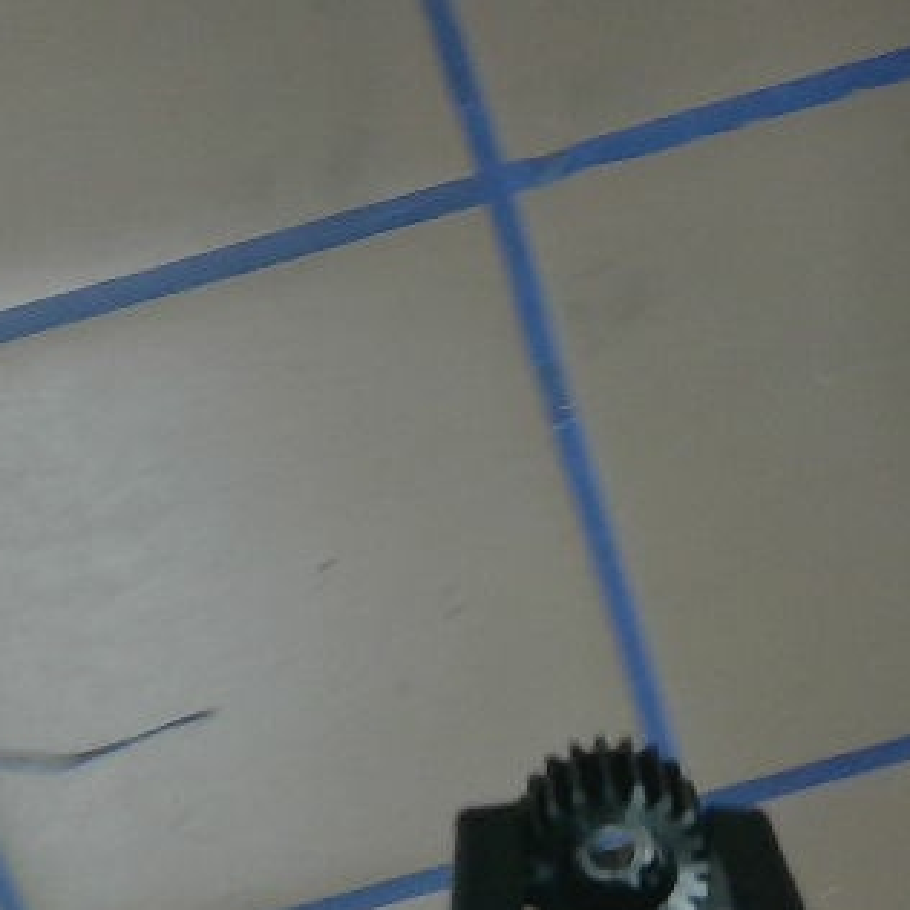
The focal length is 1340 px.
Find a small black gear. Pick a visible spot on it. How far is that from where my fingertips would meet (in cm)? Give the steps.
Where the fingertips would meet: pixel (611, 894), depth ≈ 16.0 cm
Small black gear: pixel (611, 813), depth ≈ 14.9 cm
Forward = object depth - fingertip depth = 14.9 - 16.0 = -1.1 cm
Right of the fingertips ≈ -0.1 cm
Down from the fingertips ≈ -1.3 cm
Distance = √(forward² + right² + down²) = √((-1.1)² + (-0.1)² + (-1.3)²) = 1.7 cm
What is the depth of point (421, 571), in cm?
46.9
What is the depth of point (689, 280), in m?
0.449
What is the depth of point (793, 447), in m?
0.465
